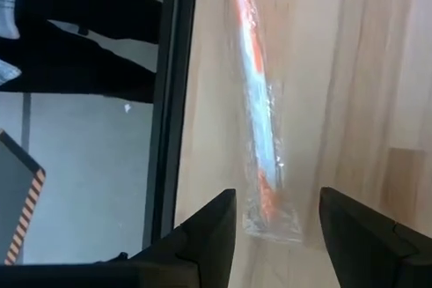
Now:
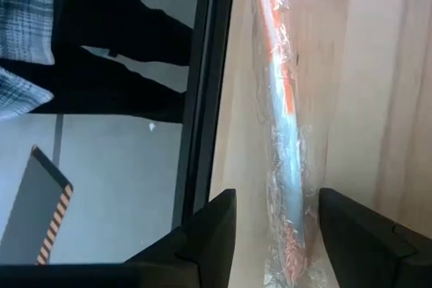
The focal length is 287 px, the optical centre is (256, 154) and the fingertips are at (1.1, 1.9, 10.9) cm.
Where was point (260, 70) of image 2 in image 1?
[231, 32]
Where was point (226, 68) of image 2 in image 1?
[193, 36]
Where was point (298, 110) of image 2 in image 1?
[267, 69]
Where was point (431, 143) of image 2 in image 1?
[366, 90]
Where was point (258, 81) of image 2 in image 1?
[229, 43]
